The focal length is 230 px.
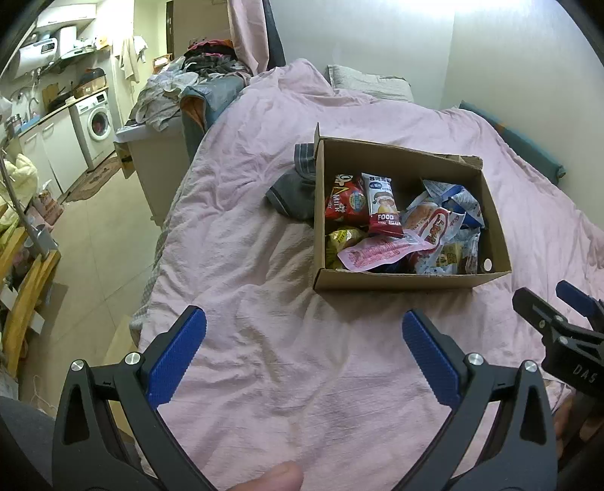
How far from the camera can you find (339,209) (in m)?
0.29

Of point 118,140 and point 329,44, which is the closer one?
point 118,140

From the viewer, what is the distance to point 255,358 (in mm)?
226

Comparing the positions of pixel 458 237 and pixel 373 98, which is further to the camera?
pixel 373 98

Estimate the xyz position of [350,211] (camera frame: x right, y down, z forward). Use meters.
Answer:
(0.060, -0.040, 0.292)

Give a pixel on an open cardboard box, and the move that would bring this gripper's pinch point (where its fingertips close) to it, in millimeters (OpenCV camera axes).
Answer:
(396,281), offset (107, 10, 117)

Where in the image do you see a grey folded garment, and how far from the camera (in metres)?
[296,189], 0.394 metres

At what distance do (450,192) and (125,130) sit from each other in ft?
3.20

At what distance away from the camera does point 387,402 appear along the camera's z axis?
0.19 m

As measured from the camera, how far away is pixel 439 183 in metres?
0.32

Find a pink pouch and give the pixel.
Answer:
(381, 253)

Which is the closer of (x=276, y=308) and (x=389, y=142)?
(x=276, y=308)

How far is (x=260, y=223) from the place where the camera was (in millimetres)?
375

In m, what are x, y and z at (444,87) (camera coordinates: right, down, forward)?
(1.156, -1.275, 1.329)

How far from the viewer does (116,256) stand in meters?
0.91

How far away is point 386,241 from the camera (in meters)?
0.26

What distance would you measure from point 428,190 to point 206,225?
365mm

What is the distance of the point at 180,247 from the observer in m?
0.33

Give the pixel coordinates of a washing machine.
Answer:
(96,123)

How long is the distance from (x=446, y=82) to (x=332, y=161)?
1.88 metres

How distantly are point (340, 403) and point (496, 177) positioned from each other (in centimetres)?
84.4

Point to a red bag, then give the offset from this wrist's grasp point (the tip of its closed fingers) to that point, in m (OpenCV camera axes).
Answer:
[345, 200], offset (0.055, -0.088, 0.160)

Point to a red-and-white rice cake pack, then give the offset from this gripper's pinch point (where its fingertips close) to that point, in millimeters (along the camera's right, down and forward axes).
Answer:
(383, 204), offset (99, -82, 142)
